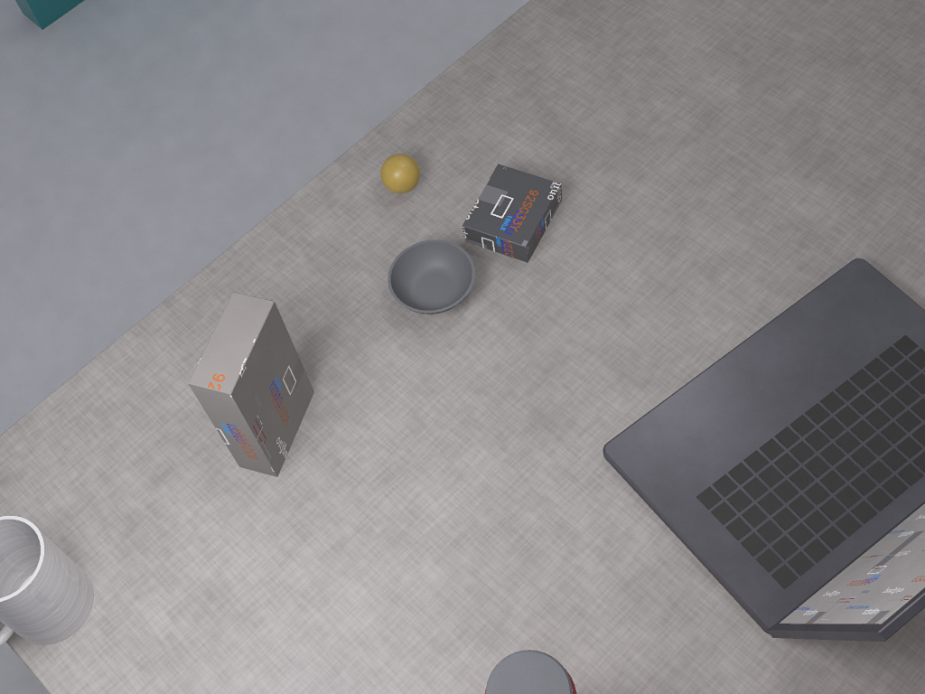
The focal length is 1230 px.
> Measured from the camera, is the bowl near (431,276) farther than the box near (253,384)? True or false?
True
> At what distance from the camera does the point at (375,73) appear? Give it in m. Answer in a sentence.
The camera sees the point at (375,73) at a depth of 2.37 m.
> the laptop near (802,464) vs the ball near (400,173), which is further away
Answer in a sentence.
For the laptop near (802,464) versus the ball near (400,173), the deeper object is the ball.
